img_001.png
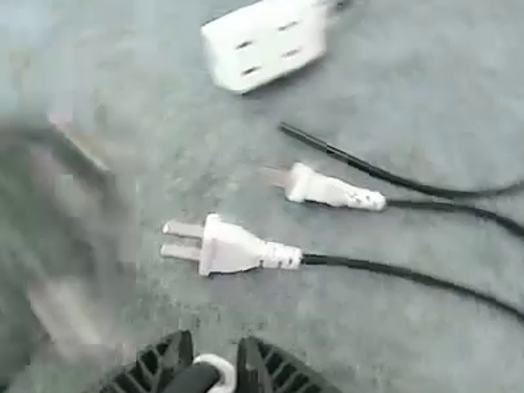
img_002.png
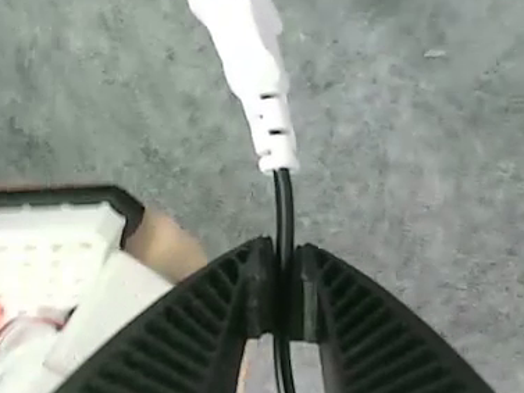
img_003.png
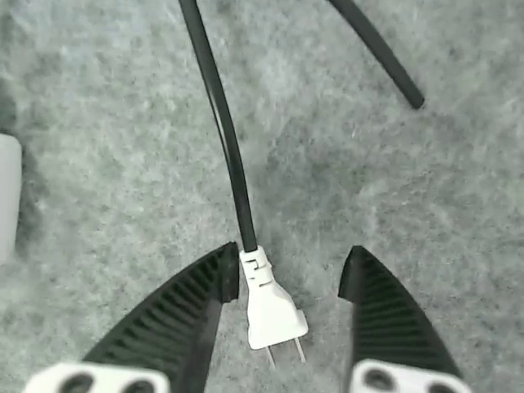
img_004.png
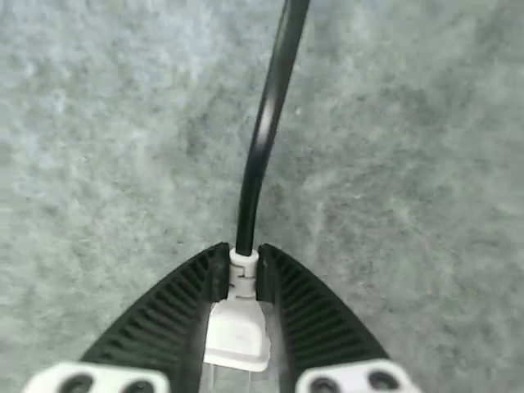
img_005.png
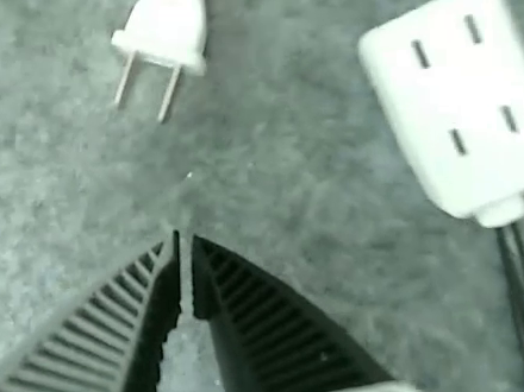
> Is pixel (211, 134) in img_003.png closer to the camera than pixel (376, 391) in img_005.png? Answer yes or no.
No.
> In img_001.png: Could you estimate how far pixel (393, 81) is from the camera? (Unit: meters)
0.271 m.
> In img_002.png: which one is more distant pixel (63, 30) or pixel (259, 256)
Pixel (63, 30).
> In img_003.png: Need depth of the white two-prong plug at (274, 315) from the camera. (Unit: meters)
0.139 m.
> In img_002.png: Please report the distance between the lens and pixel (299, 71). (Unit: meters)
0.184 m.
